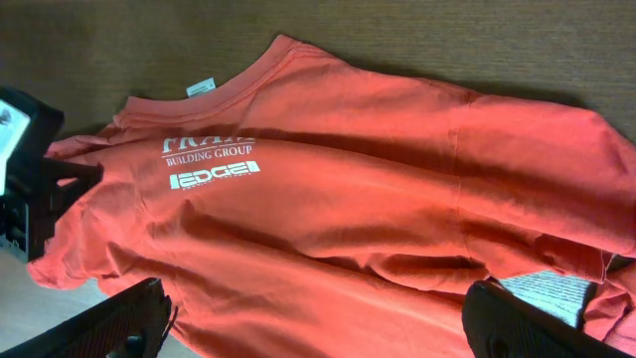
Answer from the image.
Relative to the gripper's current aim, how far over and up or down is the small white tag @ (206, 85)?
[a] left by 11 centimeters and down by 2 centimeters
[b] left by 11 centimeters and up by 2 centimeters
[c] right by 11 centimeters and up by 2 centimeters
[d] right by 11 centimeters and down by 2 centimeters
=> b
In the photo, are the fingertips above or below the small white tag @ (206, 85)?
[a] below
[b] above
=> a
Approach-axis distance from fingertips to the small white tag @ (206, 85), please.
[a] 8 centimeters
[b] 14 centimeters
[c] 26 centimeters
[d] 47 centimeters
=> c
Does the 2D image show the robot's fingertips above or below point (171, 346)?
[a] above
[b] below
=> a
